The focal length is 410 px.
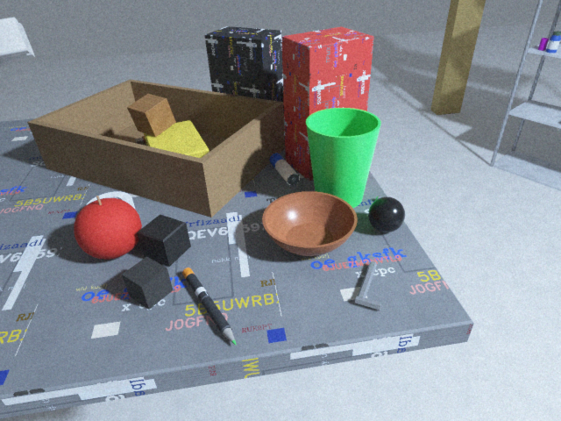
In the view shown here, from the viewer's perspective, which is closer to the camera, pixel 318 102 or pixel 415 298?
pixel 415 298

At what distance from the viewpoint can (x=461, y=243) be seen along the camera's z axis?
69.22 inches

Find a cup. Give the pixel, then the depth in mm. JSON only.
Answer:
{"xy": [341, 153], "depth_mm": 445}

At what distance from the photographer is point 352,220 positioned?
434 millimetres

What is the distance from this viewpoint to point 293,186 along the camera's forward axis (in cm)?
54.9

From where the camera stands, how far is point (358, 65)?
49.9cm

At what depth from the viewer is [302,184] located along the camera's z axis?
0.551 metres

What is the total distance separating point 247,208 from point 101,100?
339 millimetres

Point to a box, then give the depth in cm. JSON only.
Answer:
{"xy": [321, 82], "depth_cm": 48.6}

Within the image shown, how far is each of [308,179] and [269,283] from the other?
198 mm

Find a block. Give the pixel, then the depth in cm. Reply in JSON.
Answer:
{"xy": [147, 282], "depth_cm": 36.8}

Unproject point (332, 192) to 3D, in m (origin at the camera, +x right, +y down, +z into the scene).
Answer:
(0.062, -0.021, 0.484)

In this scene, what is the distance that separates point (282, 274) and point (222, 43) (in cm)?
36.9

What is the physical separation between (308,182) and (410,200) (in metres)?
1.603

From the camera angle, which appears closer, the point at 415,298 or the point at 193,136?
the point at 415,298

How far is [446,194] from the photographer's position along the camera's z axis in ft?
6.790

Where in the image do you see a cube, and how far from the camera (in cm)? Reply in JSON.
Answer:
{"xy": [164, 239], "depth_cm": 40.9}

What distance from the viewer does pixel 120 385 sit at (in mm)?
330

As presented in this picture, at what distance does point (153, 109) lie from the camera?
570 mm

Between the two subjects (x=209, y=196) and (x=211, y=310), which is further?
(x=209, y=196)

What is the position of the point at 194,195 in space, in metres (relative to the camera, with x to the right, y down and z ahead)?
(-0.103, -0.018, 0.489)
